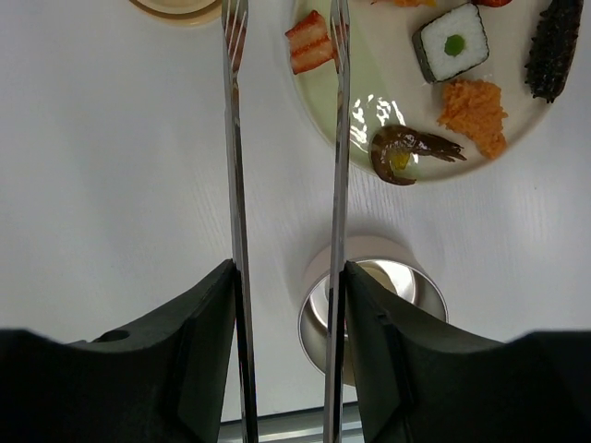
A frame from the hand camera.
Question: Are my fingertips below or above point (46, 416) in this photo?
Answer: above

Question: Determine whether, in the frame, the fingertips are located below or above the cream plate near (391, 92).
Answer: below

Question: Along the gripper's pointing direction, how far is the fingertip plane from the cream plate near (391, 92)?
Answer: 7.1 inches

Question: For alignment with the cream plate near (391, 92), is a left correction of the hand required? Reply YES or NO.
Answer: NO

